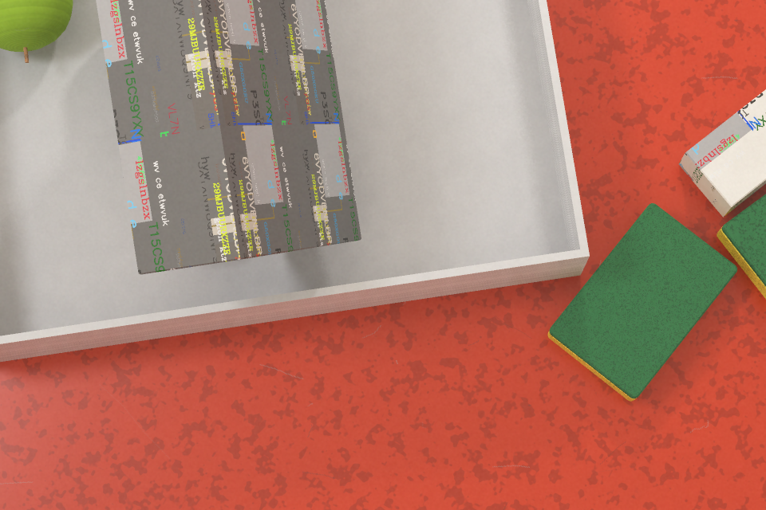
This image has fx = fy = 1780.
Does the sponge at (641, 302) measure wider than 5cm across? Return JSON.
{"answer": true}
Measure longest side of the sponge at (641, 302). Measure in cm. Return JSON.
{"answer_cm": 11.0}
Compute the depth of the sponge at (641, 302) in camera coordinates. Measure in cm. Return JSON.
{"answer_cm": 113.9}
